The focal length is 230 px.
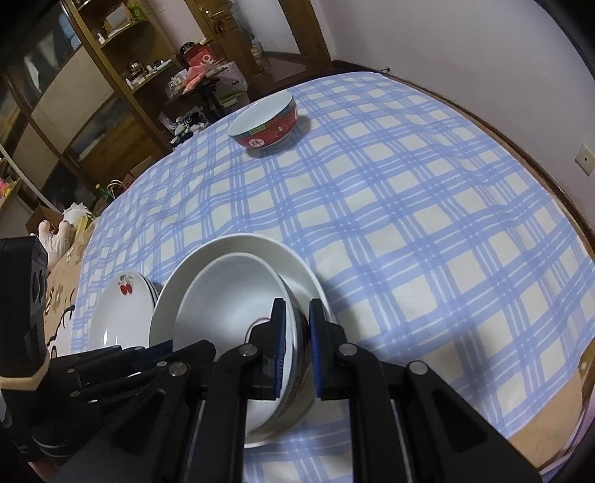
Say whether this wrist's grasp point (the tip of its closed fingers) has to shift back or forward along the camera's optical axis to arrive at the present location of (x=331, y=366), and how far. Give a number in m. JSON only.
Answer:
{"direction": "back", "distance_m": 0.056}

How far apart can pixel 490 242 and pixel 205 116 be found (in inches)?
68.87

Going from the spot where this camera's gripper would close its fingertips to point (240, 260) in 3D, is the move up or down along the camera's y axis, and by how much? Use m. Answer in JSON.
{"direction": "up", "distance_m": 0.027}

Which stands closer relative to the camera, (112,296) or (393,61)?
(112,296)

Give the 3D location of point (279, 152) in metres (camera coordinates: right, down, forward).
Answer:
(-0.024, -0.131, 0.300)

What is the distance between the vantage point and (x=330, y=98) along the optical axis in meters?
0.35

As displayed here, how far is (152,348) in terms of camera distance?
13.2cm

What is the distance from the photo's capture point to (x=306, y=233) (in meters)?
0.21

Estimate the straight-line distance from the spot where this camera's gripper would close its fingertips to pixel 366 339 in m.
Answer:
0.06

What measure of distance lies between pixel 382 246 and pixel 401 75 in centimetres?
149.5

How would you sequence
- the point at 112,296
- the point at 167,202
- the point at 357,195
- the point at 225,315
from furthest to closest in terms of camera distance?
the point at 167,202, the point at 112,296, the point at 357,195, the point at 225,315

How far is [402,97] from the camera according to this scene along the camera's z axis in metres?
0.31

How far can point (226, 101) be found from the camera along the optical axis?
4.331 ft

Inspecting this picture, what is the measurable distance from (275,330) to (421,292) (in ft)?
0.39

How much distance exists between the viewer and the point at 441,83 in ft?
2.56

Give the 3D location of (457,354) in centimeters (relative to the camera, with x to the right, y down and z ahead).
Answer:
(11.4, 7.7, 11.9)

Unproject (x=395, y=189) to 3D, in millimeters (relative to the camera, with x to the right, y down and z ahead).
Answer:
(98, -56, 207)

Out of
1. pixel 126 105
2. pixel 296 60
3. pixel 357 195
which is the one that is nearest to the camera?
pixel 357 195

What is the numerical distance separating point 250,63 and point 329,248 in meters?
2.02

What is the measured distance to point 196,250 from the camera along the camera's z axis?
0.557 feet

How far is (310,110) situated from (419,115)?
179mm

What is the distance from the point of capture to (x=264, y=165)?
0.30 meters

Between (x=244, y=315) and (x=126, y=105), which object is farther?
(x=126, y=105)

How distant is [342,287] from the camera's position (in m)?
0.18

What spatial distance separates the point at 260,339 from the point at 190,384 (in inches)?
1.37

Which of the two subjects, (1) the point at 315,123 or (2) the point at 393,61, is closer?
(1) the point at 315,123

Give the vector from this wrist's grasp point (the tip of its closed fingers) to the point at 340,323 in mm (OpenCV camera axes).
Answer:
(32, 21, 34)
